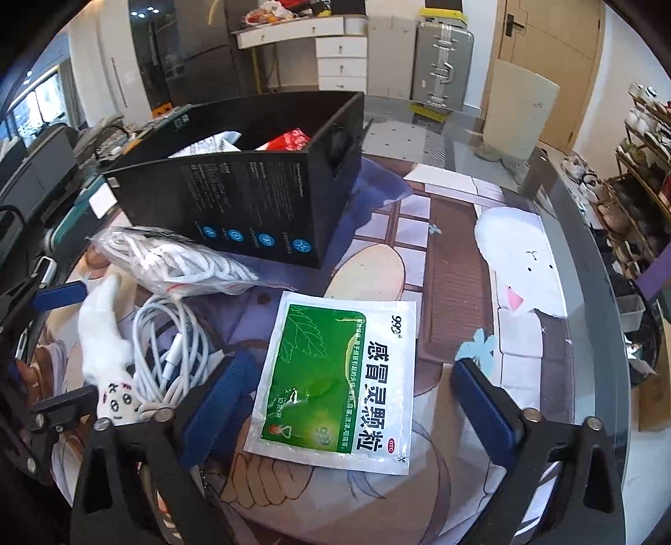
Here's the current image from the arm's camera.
Report the depth value at the point at (x=390, y=74). Answer in a sentence.

The point at (x=390, y=74) appears at a camera distance of 119.1 cm.

is the point at (x=321, y=312) more distant from the lens than the point at (x=248, y=376)

Yes.

the depth at the point at (x=208, y=120)? Answer in a sentence.

From the viewpoint of this photo, the point at (x=208, y=120) is 17.8 cm away.

